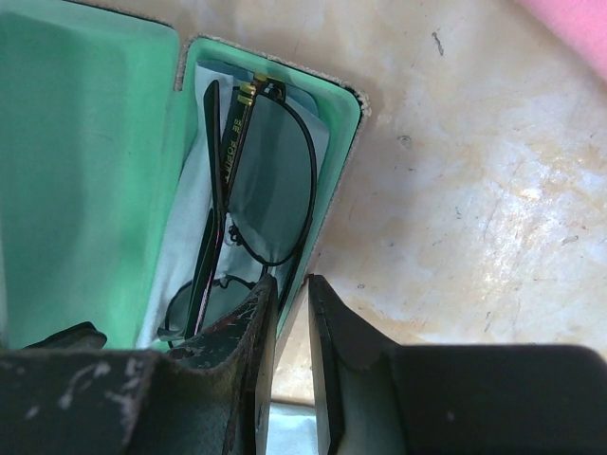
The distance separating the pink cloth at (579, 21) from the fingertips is 11.6cm.
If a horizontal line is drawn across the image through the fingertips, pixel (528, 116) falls above it.
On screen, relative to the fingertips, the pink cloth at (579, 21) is higher.
